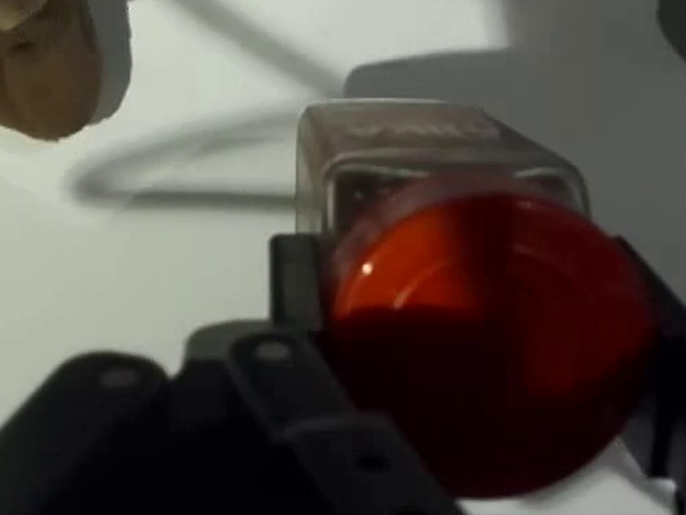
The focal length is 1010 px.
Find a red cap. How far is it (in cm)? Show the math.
Position in the image: (493, 328)
Endpoints: (371, 213), (610, 440)
Span in the image = sqrt((610 - 371)^2 + (440 - 213)^2) = 330 px
Physical span ≈ 4.4 cm
Distance = focal length * physical span / span in the image = 1010 * 4.4 / 330 = 13.5 cm
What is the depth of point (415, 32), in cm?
29.0
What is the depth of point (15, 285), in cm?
31.6
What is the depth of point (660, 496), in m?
0.332
